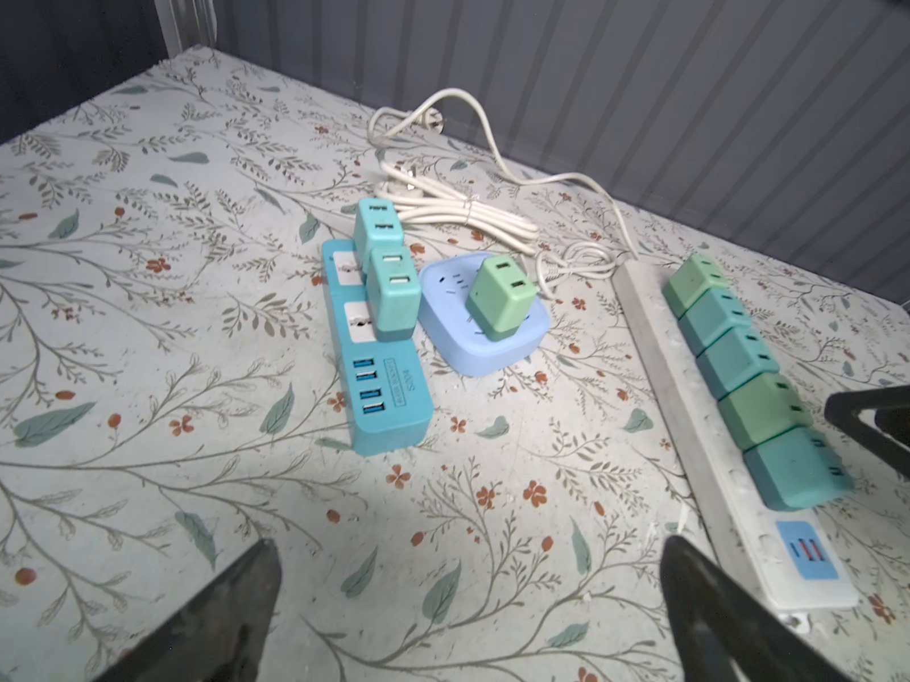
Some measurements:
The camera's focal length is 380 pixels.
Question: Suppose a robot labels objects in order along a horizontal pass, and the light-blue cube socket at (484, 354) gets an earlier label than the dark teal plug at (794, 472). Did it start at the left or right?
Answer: left

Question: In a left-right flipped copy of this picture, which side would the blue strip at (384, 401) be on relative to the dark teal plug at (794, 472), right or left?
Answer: right

